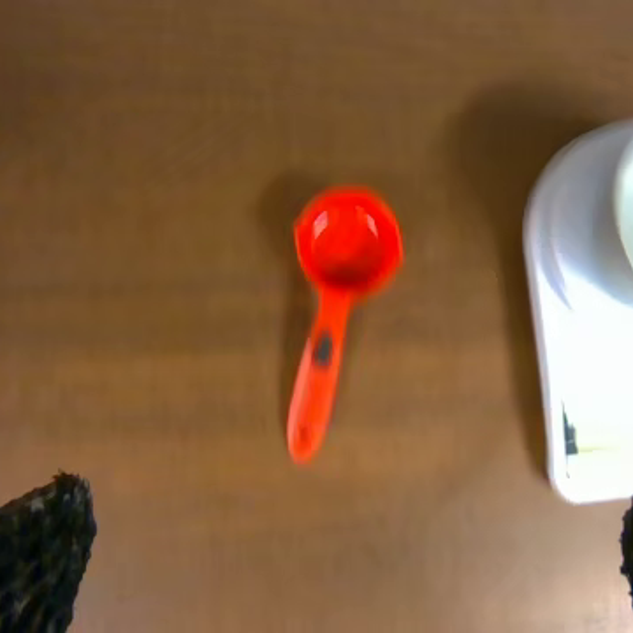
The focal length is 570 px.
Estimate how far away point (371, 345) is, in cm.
33.8
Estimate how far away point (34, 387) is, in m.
0.305
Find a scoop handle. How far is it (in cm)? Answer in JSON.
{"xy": [319, 370], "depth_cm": 31.8}
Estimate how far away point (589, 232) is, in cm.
32.2
